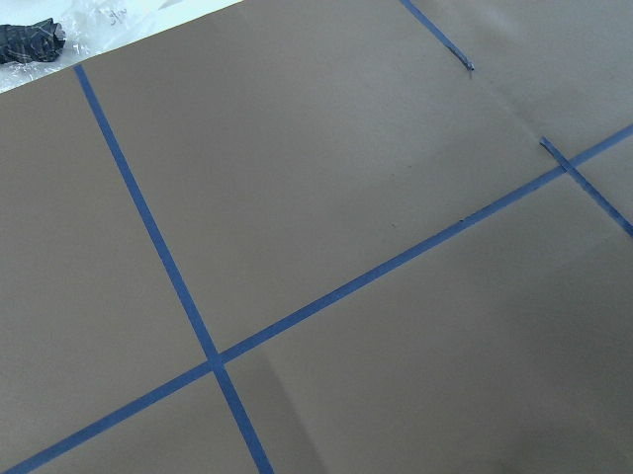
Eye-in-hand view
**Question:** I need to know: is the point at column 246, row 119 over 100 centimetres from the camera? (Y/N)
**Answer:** N

